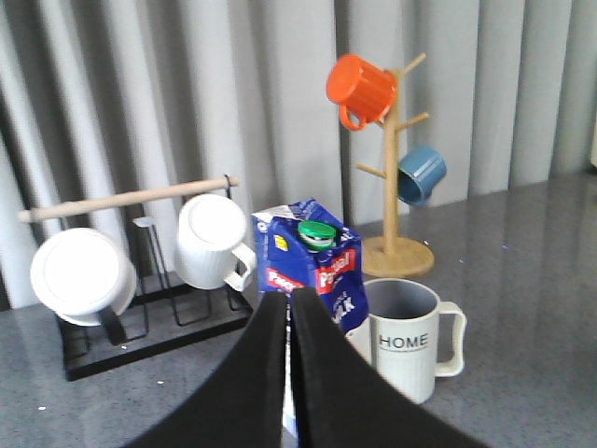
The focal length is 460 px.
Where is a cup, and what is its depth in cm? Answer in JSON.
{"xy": [405, 308], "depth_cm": 47.5}
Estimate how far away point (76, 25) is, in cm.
58.5
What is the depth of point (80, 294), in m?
0.432
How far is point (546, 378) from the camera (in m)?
0.458
